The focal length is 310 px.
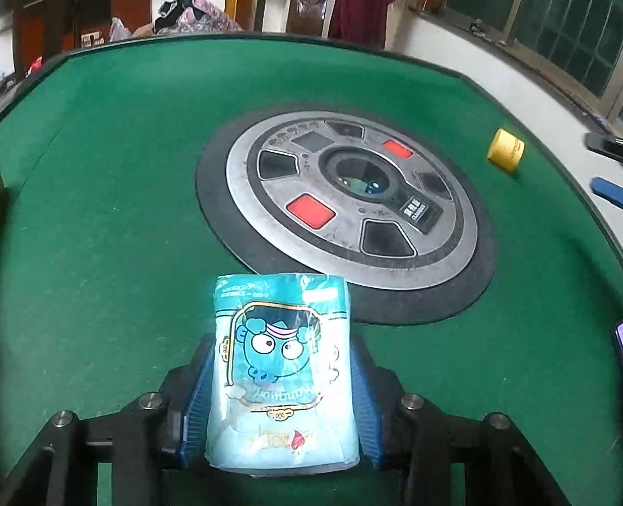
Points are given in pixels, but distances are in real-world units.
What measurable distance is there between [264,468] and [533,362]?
0.18 meters

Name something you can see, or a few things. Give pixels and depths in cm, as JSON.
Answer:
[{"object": "yellow cylinder", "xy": [506, 150], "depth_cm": 28.4}, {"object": "light-blue tissue pack", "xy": [282, 372], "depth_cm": 9.3}, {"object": "green felt desk", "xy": [117, 165], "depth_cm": 18.4}]

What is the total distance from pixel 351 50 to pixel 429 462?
1.971 ft

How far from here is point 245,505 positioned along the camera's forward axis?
8.8 centimetres

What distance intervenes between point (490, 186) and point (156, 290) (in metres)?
0.30

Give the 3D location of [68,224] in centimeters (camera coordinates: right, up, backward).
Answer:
(-14.7, 2.0, -14.6)

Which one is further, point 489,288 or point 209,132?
point 209,132

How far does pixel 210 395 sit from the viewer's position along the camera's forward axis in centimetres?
8.7

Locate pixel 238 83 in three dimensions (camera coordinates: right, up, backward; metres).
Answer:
(-0.074, 0.185, -0.294)

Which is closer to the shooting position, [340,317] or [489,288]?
[340,317]

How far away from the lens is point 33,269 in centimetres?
12.2

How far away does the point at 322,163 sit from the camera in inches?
8.77

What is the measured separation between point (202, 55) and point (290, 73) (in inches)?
5.29

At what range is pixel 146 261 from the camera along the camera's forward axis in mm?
145

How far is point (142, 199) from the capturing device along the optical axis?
6.67 inches

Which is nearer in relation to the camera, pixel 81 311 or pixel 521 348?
pixel 81 311

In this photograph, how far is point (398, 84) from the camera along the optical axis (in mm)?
397

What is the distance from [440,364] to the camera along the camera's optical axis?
0.14 metres
